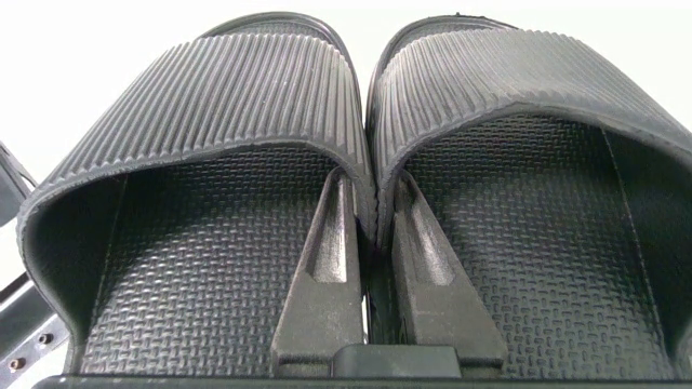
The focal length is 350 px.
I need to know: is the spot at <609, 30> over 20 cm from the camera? yes
